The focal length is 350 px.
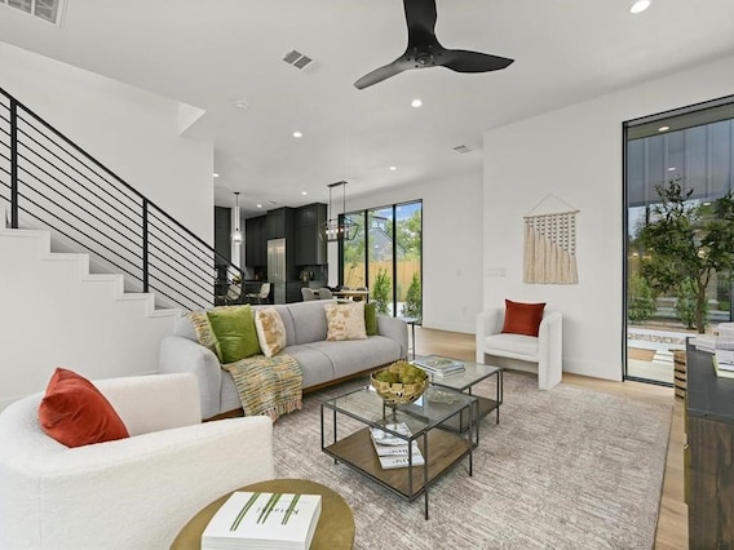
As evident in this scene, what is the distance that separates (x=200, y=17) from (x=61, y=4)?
0.98 metres

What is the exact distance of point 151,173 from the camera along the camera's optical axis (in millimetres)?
4696

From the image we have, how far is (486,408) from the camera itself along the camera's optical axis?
2577 millimetres

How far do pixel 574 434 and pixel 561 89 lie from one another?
3359 mm

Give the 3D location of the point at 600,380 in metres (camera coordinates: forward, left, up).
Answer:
(3.77, -2.56, -1.16)

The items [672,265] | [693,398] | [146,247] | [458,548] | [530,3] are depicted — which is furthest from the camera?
[146,247]

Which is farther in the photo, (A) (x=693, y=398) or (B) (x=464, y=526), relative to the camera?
(B) (x=464, y=526)

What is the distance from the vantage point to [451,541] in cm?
153

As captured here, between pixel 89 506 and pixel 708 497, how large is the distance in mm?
1826

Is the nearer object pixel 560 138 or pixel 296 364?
pixel 296 364

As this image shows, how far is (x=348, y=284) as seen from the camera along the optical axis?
9022mm

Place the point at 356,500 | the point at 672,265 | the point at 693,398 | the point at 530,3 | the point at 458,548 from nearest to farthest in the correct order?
1. the point at 693,398
2. the point at 458,548
3. the point at 356,500
4. the point at 530,3
5. the point at 672,265

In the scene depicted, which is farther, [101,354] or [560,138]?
[560,138]

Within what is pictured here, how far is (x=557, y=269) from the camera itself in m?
4.12

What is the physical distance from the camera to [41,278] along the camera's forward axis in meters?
3.12

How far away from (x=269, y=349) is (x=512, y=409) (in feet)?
7.09

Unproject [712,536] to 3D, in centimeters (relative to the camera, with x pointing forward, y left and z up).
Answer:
(107, -108, -82)

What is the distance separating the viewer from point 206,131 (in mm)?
4700

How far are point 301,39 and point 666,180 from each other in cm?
386

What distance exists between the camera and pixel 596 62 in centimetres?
315

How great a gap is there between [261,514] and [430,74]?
363 cm

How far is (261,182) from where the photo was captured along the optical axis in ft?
23.6

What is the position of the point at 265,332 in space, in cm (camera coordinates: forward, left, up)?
(309, 90, -51)
